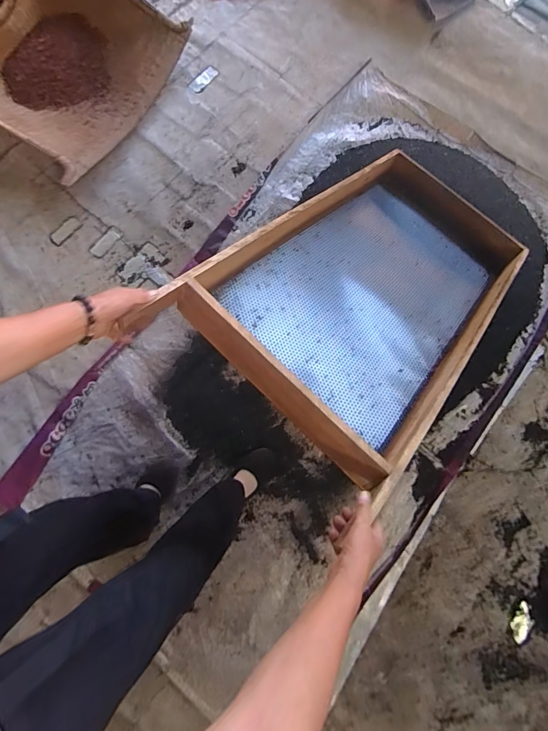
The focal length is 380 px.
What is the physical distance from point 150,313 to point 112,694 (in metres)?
0.529

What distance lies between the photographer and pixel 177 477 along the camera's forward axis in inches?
45.64

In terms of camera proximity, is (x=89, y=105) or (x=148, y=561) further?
(x=89, y=105)

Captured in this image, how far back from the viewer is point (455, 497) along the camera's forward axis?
108.2cm

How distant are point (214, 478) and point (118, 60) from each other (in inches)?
55.41

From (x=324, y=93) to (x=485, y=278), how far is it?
2.813ft

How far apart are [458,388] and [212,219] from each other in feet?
3.033

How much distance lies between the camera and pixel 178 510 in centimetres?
115.3

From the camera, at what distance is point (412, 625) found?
1.076 meters

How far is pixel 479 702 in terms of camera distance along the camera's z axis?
104.4 cm

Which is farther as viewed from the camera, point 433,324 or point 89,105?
point 89,105

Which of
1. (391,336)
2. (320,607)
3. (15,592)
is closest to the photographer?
(320,607)

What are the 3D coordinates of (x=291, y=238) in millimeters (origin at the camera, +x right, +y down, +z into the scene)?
(47, -320, 879)

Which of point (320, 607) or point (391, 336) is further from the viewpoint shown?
point (391, 336)

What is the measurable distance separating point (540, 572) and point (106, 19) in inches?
84.60

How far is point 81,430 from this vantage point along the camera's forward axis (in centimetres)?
119.3

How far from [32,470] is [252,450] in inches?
23.84

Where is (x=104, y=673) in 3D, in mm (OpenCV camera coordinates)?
(-222, 402, 617)

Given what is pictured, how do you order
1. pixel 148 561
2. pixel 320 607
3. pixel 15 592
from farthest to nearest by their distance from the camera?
pixel 148 561 → pixel 15 592 → pixel 320 607

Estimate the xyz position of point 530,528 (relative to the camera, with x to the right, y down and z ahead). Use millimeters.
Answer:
(710, 430, 1055)

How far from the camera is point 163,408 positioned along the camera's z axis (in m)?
1.182

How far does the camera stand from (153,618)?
0.687 metres

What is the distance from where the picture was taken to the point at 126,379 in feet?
3.902
